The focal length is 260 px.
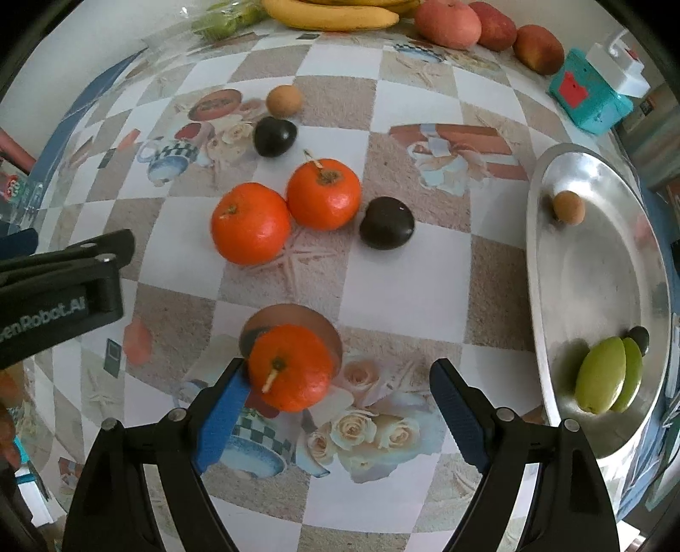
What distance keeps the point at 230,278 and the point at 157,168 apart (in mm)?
124

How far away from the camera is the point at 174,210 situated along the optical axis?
0.472 feet

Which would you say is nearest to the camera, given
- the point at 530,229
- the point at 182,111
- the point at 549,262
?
the point at 530,229

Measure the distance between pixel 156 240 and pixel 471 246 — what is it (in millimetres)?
198

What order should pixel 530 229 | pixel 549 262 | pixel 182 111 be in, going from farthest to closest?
1. pixel 182 111
2. pixel 549 262
3. pixel 530 229

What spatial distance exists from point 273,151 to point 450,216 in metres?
0.110

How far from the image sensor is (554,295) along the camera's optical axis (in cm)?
12.5

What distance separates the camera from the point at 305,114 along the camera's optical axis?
15.1 centimetres

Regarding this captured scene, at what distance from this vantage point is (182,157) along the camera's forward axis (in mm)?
152

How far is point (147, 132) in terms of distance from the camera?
16.1 cm

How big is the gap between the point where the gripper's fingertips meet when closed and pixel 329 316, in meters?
0.025

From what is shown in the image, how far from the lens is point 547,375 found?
8.8 centimetres

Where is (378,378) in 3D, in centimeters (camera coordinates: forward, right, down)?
(12.3, 1.9, 4.3)

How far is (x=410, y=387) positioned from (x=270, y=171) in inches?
5.82

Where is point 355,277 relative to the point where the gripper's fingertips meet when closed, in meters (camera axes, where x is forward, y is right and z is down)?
(0.003, 0.007, -0.044)

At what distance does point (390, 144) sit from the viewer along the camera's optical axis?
0.145m

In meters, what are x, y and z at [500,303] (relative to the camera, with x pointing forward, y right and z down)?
(0.127, 0.092, 0.006)

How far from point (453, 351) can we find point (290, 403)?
84 millimetres

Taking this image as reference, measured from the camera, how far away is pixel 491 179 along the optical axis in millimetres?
140

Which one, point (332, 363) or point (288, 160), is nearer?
point (332, 363)

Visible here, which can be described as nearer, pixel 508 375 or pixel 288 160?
pixel 508 375

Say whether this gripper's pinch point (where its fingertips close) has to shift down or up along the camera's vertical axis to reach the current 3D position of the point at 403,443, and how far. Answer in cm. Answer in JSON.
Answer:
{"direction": "down", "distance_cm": 4.3}

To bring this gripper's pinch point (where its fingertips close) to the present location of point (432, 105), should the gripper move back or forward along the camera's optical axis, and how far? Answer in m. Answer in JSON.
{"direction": "forward", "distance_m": 0.021}

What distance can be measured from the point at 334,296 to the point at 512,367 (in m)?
0.111

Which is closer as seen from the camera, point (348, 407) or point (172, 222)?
point (348, 407)

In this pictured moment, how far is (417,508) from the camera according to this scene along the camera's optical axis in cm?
10.8

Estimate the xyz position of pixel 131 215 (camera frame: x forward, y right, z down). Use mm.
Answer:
(146, -159, -59)
